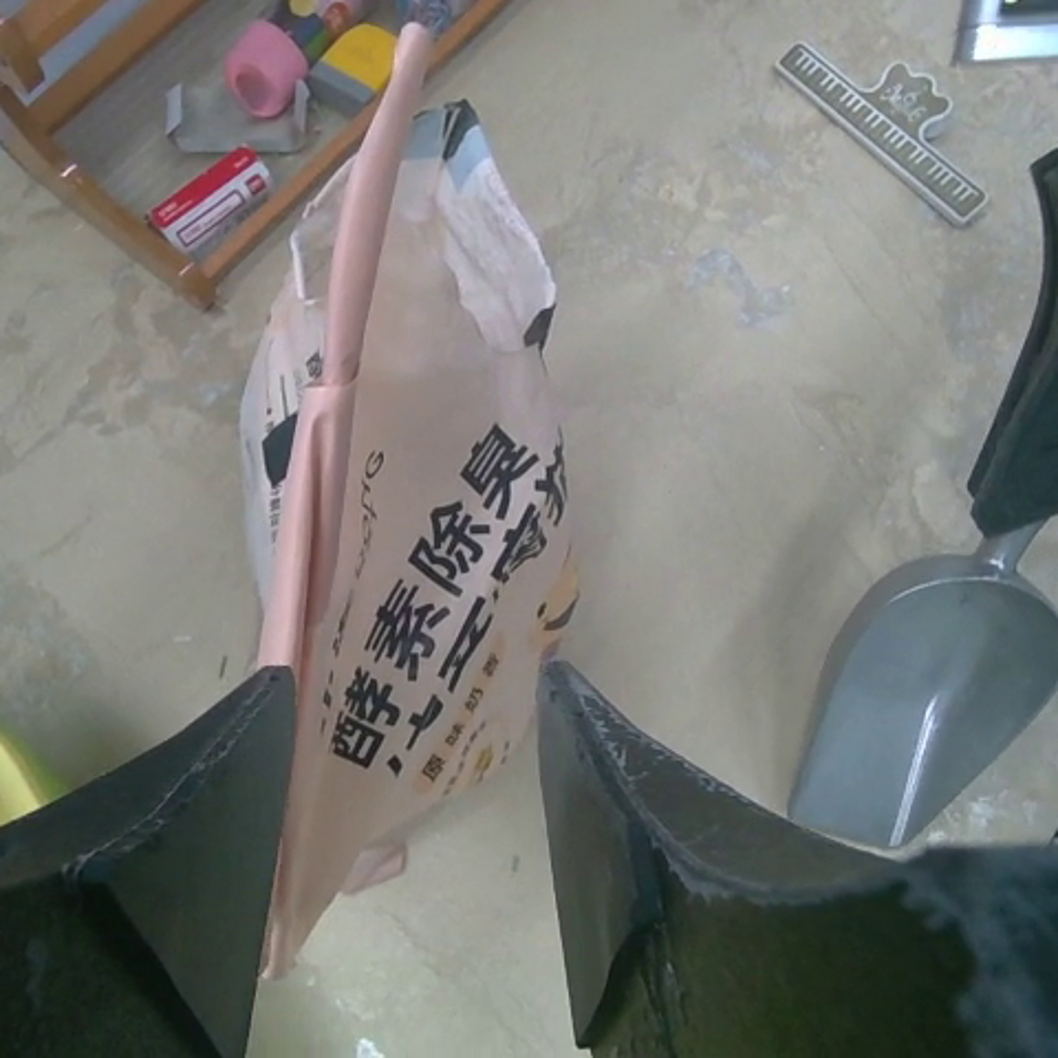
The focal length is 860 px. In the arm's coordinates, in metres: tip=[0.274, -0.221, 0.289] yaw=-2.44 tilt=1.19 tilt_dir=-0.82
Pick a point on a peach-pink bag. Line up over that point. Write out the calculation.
Peach-pink bag: at (397, 419)
Where the gripper would land: (485, 767)
Gap right in the image ≈ -0.012 m
Gap up in the image ≈ 0.071 m
Image right, in the arm's axes = (cos(yaw), sin(yaw)) = (cos(-2.44), sin(-2.44)) = (-0.764, -0.645)
Image up, in the arm's axes = (-sin(yaw), cos(yaw)) = (0.645, -0.764)
Move = gap right * image right + gap up * image up = -0.012 * (-0.764, -0.645) + 0.071 * (0.645, -0.764) = (0.055, -0.047) m
Goal = tip + move = (0.274, -0.221) + (0.055, -0.047) = (0.329, -0.268) m
Distance to move = sqrt(0.055^2 + (-0.047)^2) = 0.072 m
Lined up before the move (within 0.02 m)? 0.072 >= 0.02, so no
